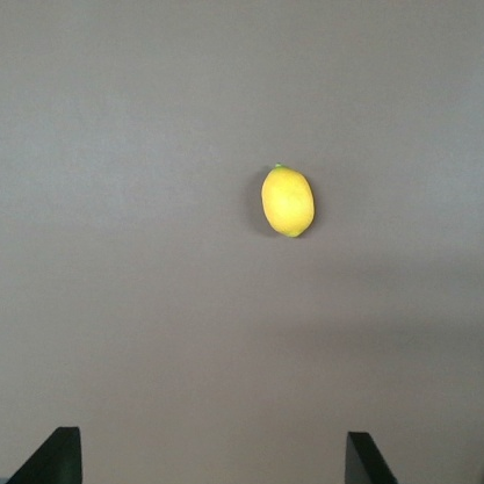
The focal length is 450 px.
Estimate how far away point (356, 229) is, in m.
0.609
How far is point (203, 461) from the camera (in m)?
0.664
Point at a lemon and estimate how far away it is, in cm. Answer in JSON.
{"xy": [287, 192], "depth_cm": 54.8}
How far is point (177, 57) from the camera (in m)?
0.578
